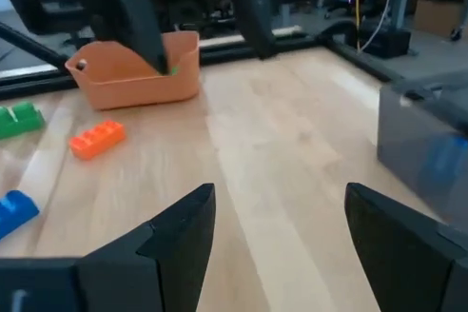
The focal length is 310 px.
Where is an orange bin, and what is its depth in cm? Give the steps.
Location: (120, 83)
Endpoints: (74, 78), (197, 63)
Apparent span = √((197 - 74)² + (78 - 63)²) = 124 px
True span ≈ 18.2 cm
Distance from the camera = focal length · true span / apparent span = 310 · 18.2 / 124 = 45.5 cm
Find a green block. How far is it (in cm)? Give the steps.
Location: (10, 125)
Endpoints: (13, 106), (19, 134)
Apparent span = √((19 - 13)² + (134 - 106)²) = 29 px
True span ≈ 4.2 cm
Distance from the camera = focal length · true span / apparent span = 310 · 4.2 / 29 = 44.9 cm
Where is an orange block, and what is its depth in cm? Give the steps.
Location: (106, 135)
Endpoints: (92, 128), (104, 151)
Apparent span = √((104 - 92)² + (151 - 128)²) = 26 px
True span ≈ 3.6 cm
Distance from the camera = focal length · true span / apparent span = 310 · 3.6 / 26 = 42.9 cm
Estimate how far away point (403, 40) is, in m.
2.640
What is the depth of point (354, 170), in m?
0.338
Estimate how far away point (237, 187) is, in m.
0.329
